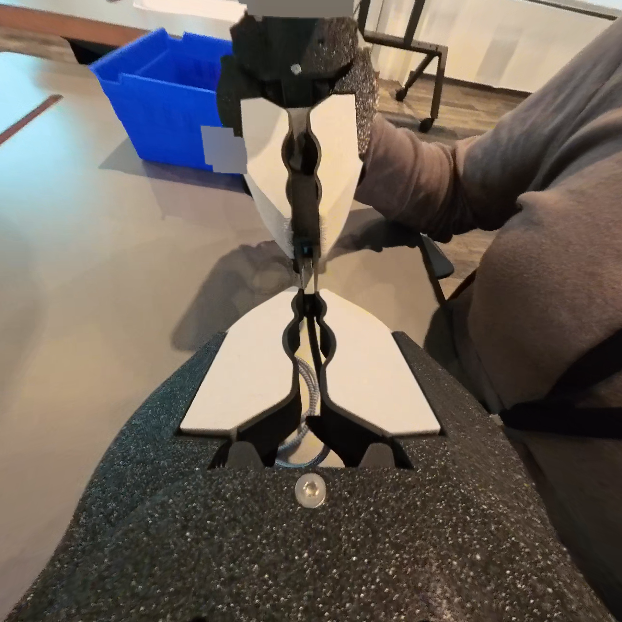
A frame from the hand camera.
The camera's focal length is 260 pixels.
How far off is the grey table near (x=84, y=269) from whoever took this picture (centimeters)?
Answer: Its depth is about 26.4 centimeters.
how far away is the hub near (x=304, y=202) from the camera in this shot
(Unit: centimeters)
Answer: 11.8 centimeters.
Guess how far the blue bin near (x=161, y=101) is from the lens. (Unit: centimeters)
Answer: It's roughly 30.8 centimeters from the lens.
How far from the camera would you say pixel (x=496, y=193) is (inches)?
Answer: I'd estimate 11.2 inches.
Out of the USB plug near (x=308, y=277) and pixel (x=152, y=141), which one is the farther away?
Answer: Pixel (x=152, y=141) lies farther out.
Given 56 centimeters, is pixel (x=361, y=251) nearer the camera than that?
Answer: yep
